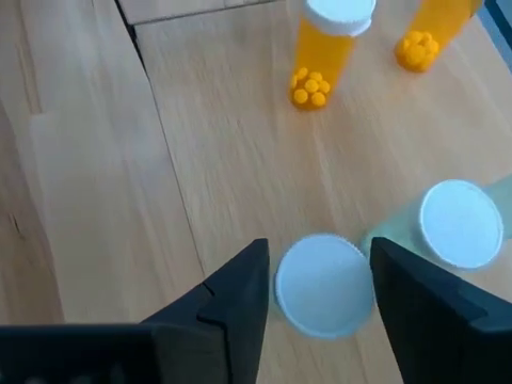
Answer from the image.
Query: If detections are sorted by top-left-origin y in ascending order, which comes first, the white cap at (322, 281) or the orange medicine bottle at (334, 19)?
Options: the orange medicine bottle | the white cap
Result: the orange medicine bottle
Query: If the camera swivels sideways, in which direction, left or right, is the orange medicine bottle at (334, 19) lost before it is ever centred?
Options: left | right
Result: left
